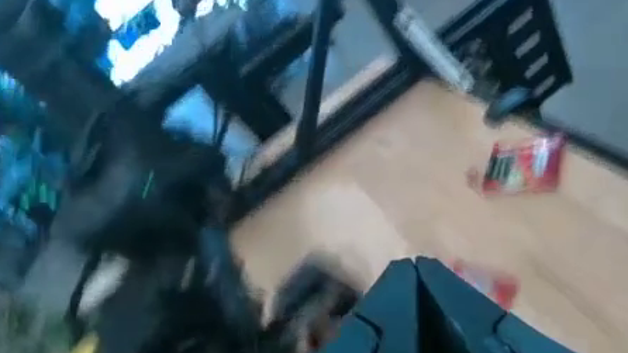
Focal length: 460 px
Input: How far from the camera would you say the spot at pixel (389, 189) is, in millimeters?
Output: 548 millimeters
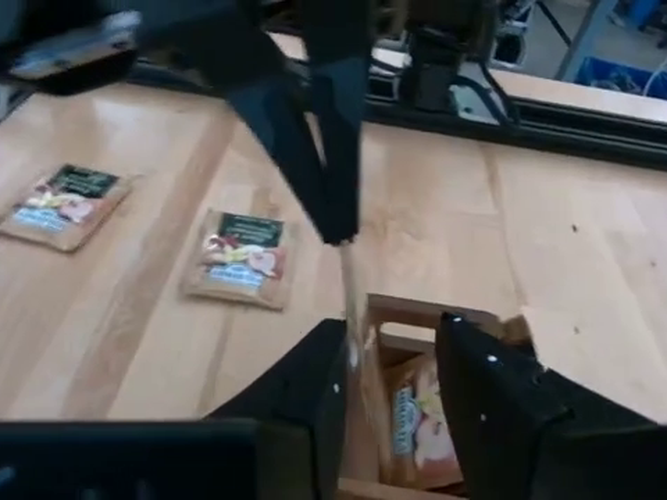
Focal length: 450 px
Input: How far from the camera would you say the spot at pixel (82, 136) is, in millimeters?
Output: 376 millimeters
